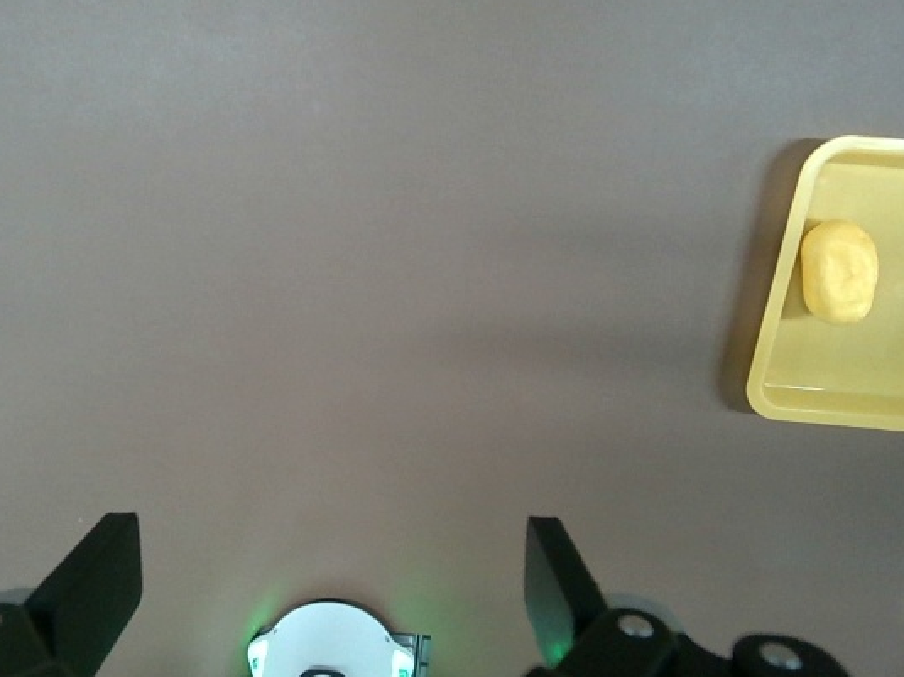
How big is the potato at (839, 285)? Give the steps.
True size ≈ 8.8 cm
Edge pixels: (839, 222), (839, 323)
Size in pixels = 323 - 222 = 101 px
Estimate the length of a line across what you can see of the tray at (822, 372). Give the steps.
True size ≈ 25.8 cm
Edge pixels: (828, 142), (828, 422)
Size in pixels = 422 - 142 = 280 px
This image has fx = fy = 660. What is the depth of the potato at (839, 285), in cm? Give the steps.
Distance from the camera = focal length × true size / size in pixels = 660 × 8.8 / 101 = 57.5 cm
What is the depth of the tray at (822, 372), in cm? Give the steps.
Distance from the camera = focal length × true size / size in pixels = 660 × 25.8 / 280 = 60.8 cm
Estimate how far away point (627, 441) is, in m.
0.637
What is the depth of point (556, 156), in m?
0.569
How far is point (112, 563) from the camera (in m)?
0.135
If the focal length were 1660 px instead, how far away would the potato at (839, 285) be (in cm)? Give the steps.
Distance from the camera = focal length × true size / size in pixels = 1660 × 8.8 / 101 = 144.6 cm
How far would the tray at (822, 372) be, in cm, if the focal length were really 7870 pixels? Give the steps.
Distance from the camera = focal length × true size / size in pixels = 7870 × 25.8 / 280 = 725.2 cm
